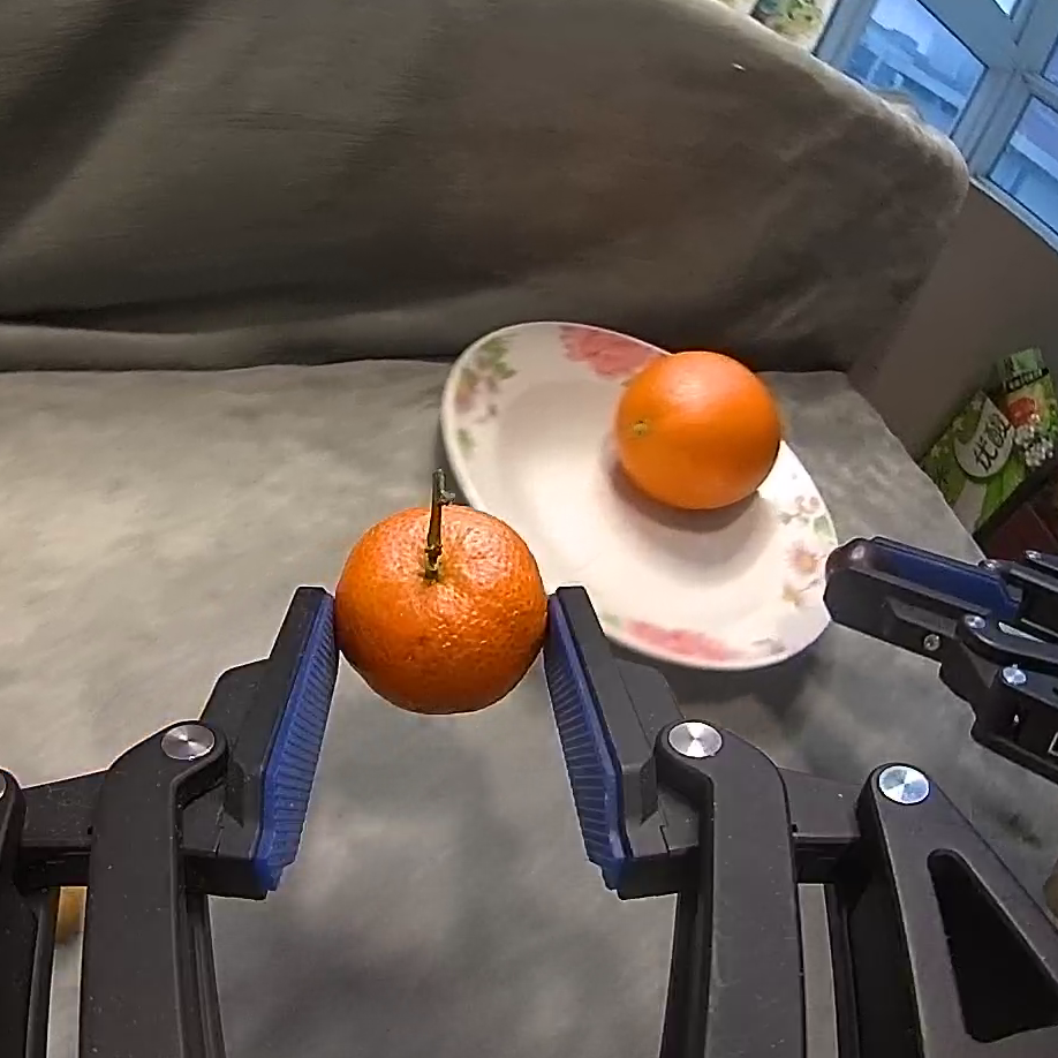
Prompt: At a constant speed, which of the stemmed mandarin near (x=441, y=613) or the large orange near (x=698, y=429) would the camera reach sooner if heading straight for it?
A: the stemmed mandarin
B: the large orange
Response: A: the stemmed mandarin

Prompt: Towing the stemmed mandarin near (x=441, y=613) and the large orange near (x=698, y=429) away from the lens together, is the large orange near (x=698, y=429) the trailing one?
A: yes
B: no
Response: B: no

Prompt: If the left and right halves of the photo were swapped, would the large orange near (x=698, y=429) end up in the left half?
A: yes
B: no
Response: A: yes

Prompt: Which of the stemmed mandarin near (x=441, y=613) or the large orange near (x=698, y=429) would a right-to-left scan of the image pass over second?
A: the large orange
B: the stemmed mandarin
Response: B: the stemmed mandarin

Prompt: Does the stemmed mandarin near (x=441, y=613) need a bigger clear spot on the shelf than the large orange near (x=698, y=429) before the robot sets it down?
A: yes
B: no
Response: B: no

